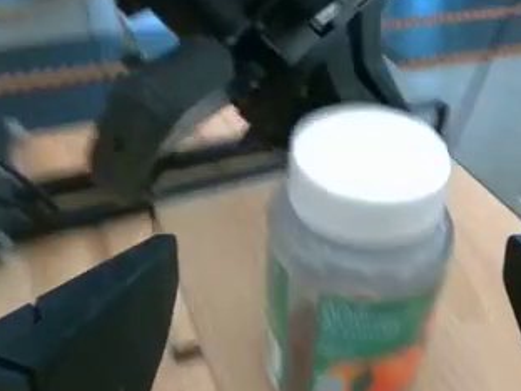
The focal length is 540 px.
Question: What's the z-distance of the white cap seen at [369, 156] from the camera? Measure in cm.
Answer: The depth is 15.7 centimetres.

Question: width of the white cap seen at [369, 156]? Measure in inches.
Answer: Close to 1.7 inches.

